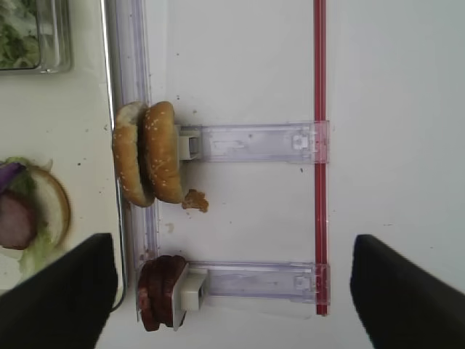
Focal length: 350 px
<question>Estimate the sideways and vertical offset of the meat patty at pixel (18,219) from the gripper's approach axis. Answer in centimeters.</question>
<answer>19.6 cm left, 9.4 cm down</answer>
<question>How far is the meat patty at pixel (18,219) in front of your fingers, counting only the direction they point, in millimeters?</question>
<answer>187 mm</answer>
